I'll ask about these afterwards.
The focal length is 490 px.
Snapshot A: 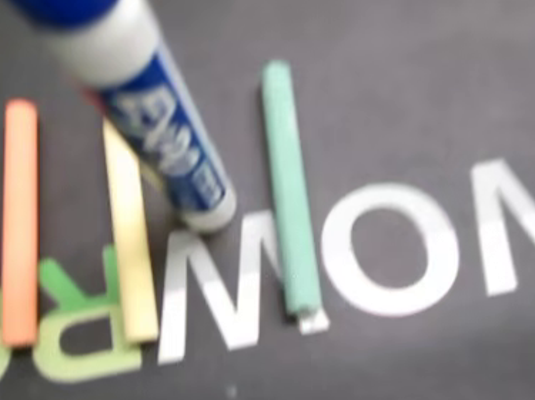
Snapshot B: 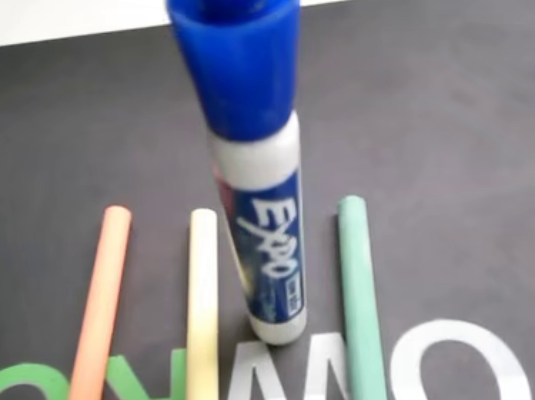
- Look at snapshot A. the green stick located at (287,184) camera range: 5.7 inches
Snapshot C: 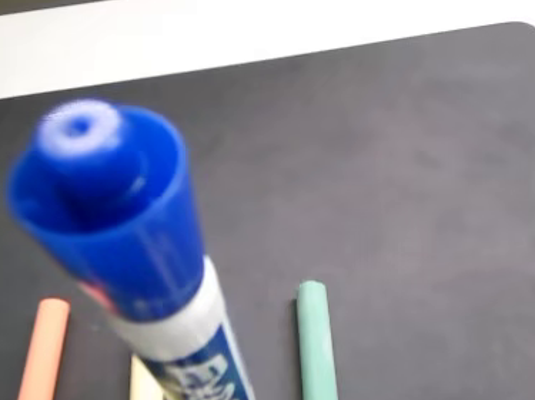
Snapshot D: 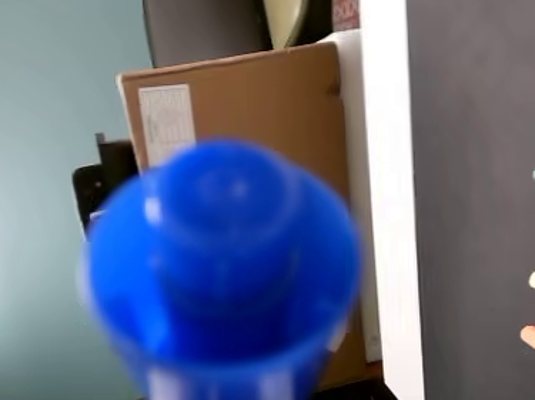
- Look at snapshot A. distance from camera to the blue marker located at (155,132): 3.7 inches
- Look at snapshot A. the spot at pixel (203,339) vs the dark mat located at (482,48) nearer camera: the spot at pixel (203,339)
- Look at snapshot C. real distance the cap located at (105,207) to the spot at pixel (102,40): 9.6 inches
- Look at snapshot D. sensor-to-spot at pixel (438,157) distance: 12.9 inches
